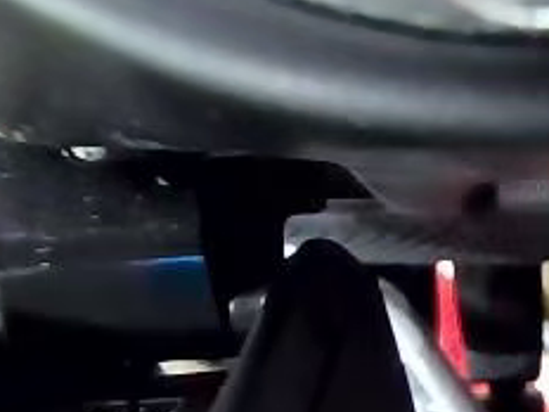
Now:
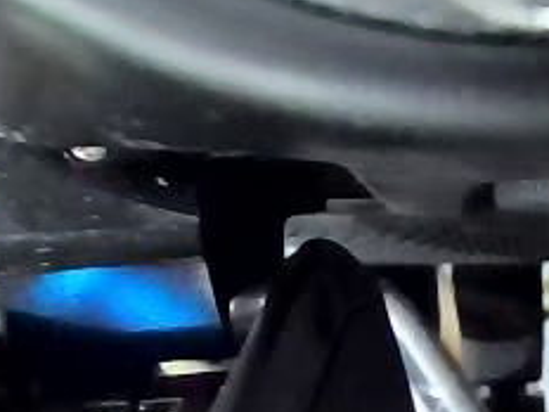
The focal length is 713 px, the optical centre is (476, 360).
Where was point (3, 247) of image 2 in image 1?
on the gripper
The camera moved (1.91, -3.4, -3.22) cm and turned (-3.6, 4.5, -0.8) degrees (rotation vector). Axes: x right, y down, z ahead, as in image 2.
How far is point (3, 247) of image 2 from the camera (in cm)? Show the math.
Match in image 1: it moves with the camera, so can't triangulate
Estimated depth ≈ 6.2 cm
